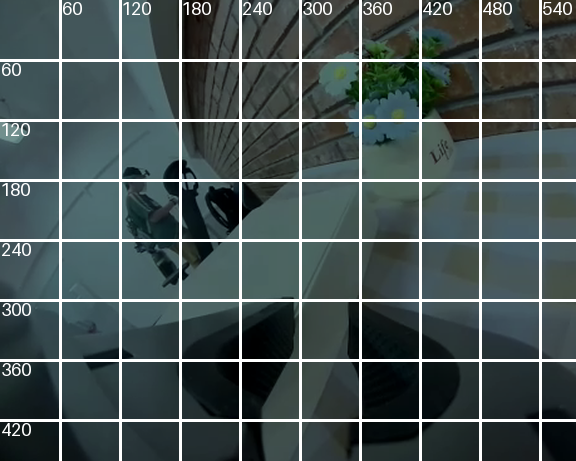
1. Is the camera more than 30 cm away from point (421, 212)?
No.
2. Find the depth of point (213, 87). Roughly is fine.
66 cm.
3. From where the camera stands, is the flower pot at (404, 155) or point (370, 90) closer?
Point (370, 90).
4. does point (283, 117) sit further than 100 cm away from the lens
No.
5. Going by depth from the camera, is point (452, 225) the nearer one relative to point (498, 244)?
No.
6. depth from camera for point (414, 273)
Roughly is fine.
14 cm.
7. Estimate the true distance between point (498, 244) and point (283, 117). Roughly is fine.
53 cm.
